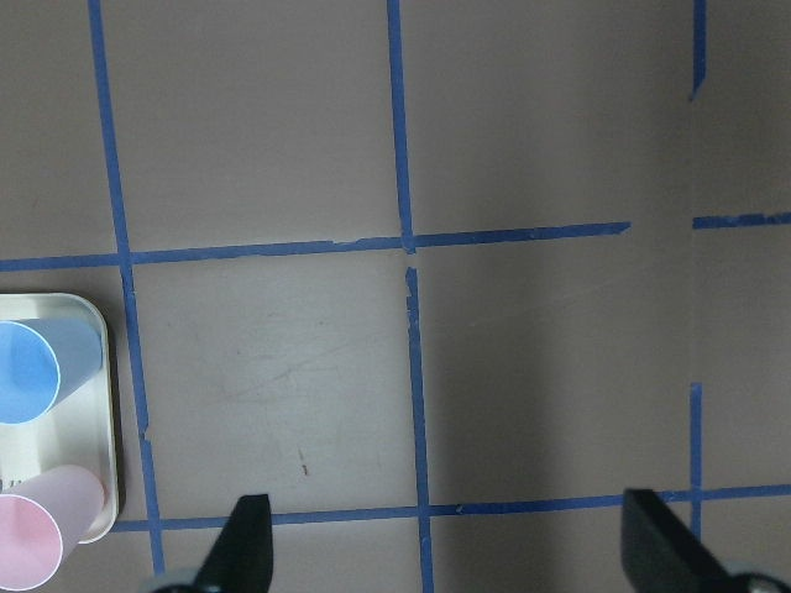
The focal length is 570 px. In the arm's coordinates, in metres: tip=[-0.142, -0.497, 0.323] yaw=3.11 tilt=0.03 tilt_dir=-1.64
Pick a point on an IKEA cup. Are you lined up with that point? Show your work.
IKEA cup: pixel (56, 357)
Going straight down, the gripper lands at: (416, 335)
Gap right in the picture ≈ -0.258 m
Gap up in the picture ≈ 0.000 m
Picture right, in the arm's axes = (cos(yaw), sin(yaw)) = (cos(3.11), sin(3.11)) = (-1.000, 0.032)
Picture up, in the arm's axes = (-sin(yaw), cos(yaw)) = (-0.032, -1.000)
Move = gap right · picture right + gap up · picture up = -0.258 · (-1.000, 0.032) + 0.000 · (-0.032, -1.000) = (0.258, -0.008) m
Target = tip + move = (-0.142, -0.497) + (0.258, -0.008) = (0.116, -0.505) m
Length of the move = √(0.258² + (-0.008)²) = 0.258 m
Lined up (within 0.02 m)? 0.258 ≥ 0.02, so no
